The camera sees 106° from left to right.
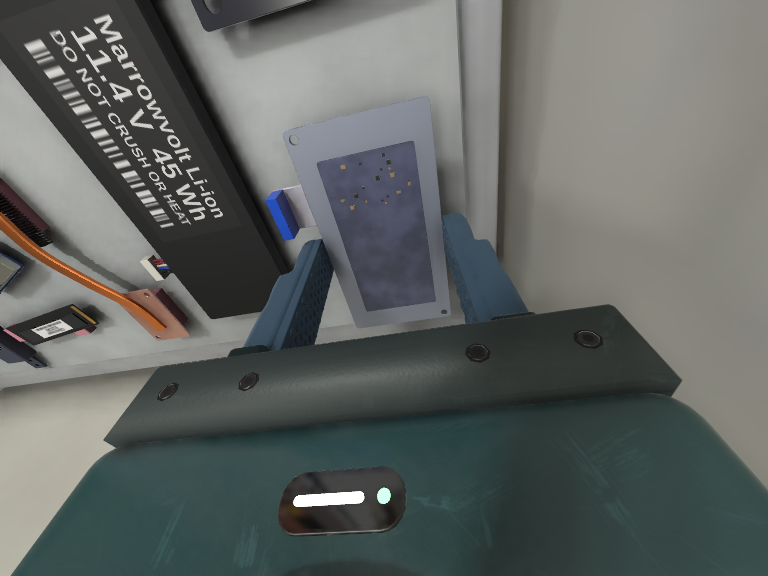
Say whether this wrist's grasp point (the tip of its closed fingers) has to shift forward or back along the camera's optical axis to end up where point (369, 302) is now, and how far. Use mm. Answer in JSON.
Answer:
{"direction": "forward", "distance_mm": 21}

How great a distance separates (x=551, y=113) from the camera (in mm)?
140

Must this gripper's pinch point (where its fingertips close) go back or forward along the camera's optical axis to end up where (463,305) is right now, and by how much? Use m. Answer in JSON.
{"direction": "back", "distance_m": 0.042}

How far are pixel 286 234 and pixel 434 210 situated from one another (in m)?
0.070

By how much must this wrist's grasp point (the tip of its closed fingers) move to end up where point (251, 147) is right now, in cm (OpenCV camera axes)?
(-7.1, -5.2, 0.5)

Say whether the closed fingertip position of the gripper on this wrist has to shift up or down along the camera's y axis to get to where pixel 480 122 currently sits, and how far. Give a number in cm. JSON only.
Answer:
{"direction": "up", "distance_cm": 6.4}

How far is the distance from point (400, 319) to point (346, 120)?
11.1 centimetres

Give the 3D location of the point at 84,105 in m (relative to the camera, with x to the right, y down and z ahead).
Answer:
(-0.135, -0.082, 0.132)

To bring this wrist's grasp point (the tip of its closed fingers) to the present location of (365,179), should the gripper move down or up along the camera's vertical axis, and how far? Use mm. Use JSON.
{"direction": "up", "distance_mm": 25}

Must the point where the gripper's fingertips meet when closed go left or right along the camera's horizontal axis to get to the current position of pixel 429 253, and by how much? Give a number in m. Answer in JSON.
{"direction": "right", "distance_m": 0.023}

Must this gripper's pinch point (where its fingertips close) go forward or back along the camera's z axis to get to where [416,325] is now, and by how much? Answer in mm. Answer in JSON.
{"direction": "forward", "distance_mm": 97}

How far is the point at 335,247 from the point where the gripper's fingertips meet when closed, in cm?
2.5

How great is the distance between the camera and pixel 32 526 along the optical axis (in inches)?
7.95

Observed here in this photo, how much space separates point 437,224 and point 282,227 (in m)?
0.073

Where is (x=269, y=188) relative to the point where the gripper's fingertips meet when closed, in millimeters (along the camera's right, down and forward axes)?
(-67, -35, 19)

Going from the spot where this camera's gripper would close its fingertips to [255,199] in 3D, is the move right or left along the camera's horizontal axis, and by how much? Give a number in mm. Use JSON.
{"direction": "left", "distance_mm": 77}

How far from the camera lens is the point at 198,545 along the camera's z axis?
0.042 m

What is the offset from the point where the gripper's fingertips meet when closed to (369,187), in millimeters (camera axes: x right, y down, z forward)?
(-7, -22, -21)

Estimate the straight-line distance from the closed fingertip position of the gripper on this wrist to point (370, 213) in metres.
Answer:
0.019

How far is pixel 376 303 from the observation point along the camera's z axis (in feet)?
0.567
